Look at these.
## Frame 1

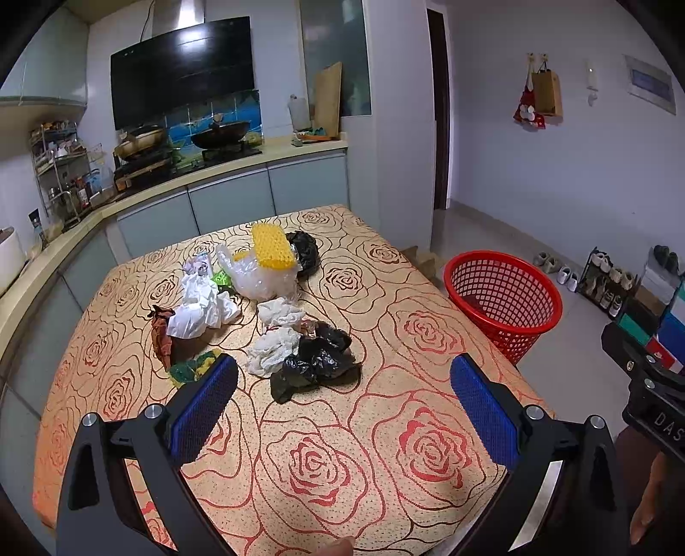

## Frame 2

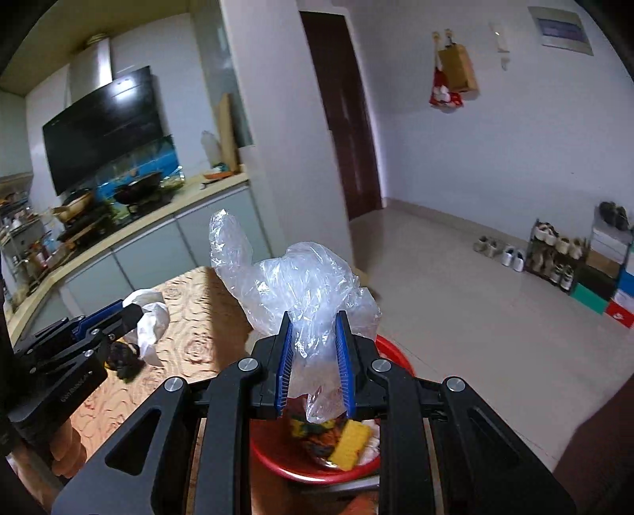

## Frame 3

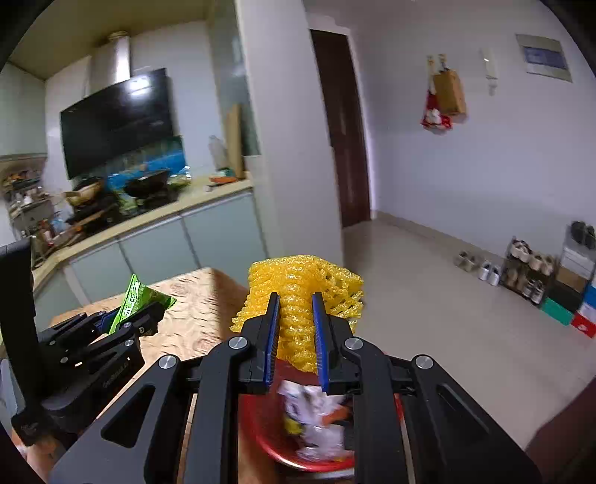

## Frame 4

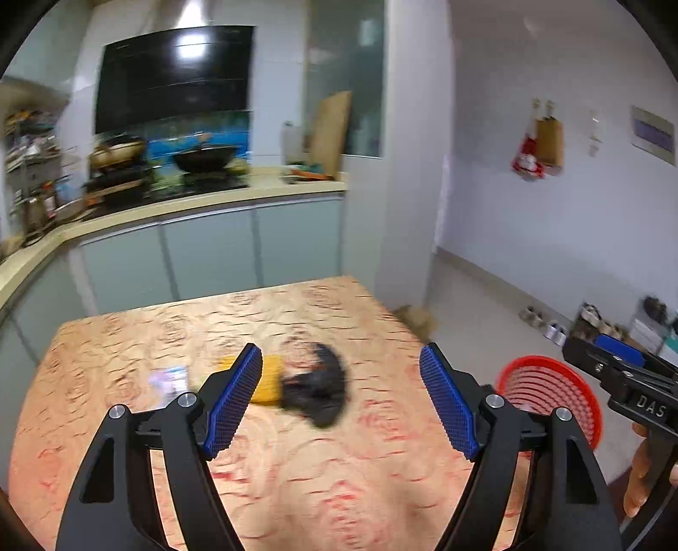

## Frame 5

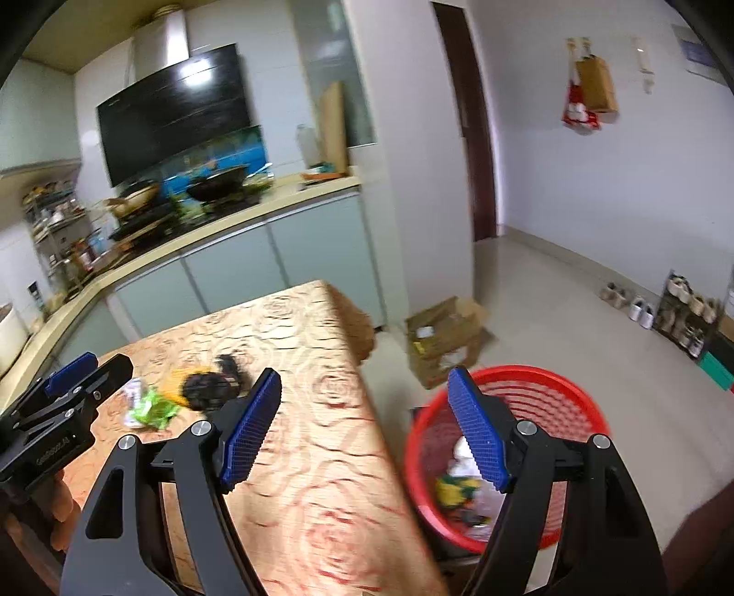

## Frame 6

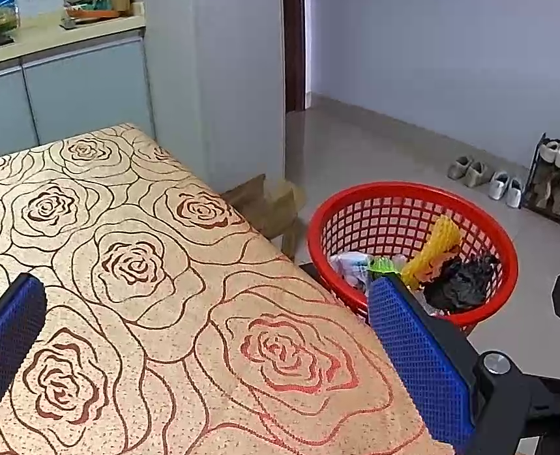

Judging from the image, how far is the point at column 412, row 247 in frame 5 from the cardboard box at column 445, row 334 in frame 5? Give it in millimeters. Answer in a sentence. My estimate is 336 millimeters.
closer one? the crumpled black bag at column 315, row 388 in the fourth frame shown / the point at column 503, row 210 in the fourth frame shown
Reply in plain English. Going with the crumpled black bag at column 315, row 388 in the fourth frame shown.
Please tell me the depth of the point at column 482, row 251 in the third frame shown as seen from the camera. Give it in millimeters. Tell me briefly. Close to 1348 millimeters.
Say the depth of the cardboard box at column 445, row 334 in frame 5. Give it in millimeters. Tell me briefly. Estimated at 998 millimeters.
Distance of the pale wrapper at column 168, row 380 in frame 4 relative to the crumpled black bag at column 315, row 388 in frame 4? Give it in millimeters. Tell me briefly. 159 millimeters
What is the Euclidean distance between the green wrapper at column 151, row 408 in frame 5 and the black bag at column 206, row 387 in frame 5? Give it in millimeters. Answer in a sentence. They're about 124 millimeters apart.
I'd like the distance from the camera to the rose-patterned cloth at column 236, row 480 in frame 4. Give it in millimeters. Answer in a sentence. Its depth is about 173 millimeters.
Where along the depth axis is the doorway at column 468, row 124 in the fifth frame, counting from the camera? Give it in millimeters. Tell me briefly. 1687 millimeters.
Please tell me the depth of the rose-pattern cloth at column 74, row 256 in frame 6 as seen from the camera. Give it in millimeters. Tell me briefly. Looks like 319 millimeters.
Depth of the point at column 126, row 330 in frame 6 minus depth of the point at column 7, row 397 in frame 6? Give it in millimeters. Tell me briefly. by 64 millimeters
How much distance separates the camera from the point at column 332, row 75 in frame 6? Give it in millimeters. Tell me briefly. Looks like 2381 millimeters.
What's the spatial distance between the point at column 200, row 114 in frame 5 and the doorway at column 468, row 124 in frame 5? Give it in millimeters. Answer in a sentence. They're about 1769 millimeters apart.
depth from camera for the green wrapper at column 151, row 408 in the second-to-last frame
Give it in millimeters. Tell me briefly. Around 276 millimeters.
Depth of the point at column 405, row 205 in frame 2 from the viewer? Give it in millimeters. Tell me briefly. 2169 millimeters, roughly.
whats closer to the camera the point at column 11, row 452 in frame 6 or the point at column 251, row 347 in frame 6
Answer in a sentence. That's the point at column 11, row 452 in frame 6.
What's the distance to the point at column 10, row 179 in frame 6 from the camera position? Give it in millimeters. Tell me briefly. 423 millimeters, roughly.
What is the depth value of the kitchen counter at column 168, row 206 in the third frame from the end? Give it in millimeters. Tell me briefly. 760 millimeters, roughly.
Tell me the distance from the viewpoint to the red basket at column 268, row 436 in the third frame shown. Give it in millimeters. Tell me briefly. 215 millimeters.
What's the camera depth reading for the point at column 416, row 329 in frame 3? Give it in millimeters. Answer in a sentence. The depth is 1032 millimeters.
